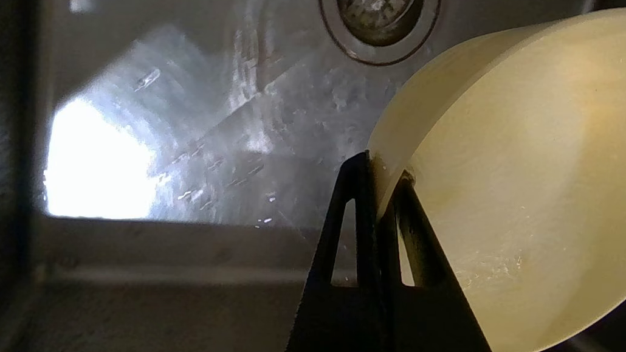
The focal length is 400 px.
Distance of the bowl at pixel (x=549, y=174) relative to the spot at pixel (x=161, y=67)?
~272 millimeters
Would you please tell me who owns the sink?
I'm sorry, but the photo can't show who owns the sink.
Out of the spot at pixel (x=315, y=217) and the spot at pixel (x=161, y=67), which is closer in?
The spot at pixel (x=161, y=67)
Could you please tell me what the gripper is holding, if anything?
The rim of a pale yellow bowl.
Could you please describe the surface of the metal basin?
It is shiny and scuffed, with scratches and a bright patch of reflected light.
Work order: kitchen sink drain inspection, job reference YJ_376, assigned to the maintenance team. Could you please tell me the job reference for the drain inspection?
YJ_376
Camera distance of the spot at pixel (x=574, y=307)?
~160 millimeters
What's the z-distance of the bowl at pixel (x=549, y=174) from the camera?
~174 millimeters
